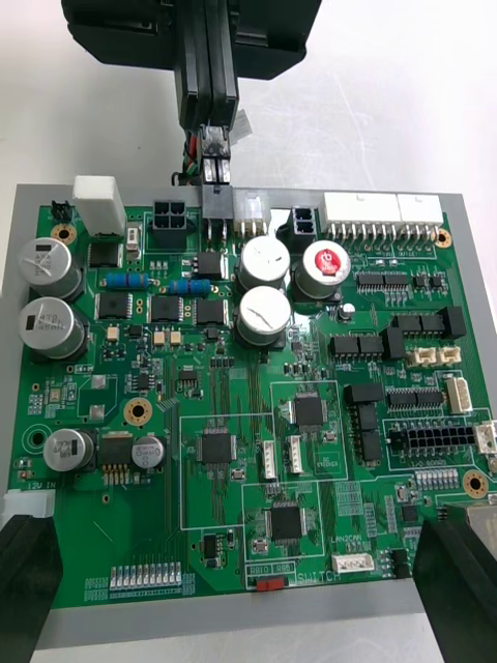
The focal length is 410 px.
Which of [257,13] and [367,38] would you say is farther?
[367,38]

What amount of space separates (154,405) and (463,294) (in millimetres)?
131

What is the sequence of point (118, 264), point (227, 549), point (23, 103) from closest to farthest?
point (227, 549)
point (118, 264)
point (23, 103)

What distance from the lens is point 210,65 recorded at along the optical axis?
0.540ft

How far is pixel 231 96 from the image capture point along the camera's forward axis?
16.2 centimetres

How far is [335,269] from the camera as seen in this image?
146mm

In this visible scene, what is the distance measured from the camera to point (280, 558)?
0.430 ft

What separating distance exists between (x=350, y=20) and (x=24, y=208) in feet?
1.478

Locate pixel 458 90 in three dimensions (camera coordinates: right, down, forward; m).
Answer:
(0.227, -0.256, 0.425)

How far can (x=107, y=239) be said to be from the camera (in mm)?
160

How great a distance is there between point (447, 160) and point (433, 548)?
40.6cm

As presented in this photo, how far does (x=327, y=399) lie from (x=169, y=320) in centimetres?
6.5

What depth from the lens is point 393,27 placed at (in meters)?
0.443

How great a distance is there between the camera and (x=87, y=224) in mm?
151

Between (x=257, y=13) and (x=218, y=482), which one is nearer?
(x=218, y=482)

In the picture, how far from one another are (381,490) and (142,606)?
86 millimetres

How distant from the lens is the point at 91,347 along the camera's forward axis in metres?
0.145

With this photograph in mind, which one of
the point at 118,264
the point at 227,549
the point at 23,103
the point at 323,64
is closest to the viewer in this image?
the point at 227,549

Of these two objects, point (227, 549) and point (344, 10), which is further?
point (344, 10)

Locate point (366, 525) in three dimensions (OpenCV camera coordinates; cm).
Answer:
(4.2, 6.5, 13.7)

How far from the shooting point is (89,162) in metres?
0.348

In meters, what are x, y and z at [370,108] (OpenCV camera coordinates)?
(0.127, -0.223, 0.401)

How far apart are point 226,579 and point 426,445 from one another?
0.258ft
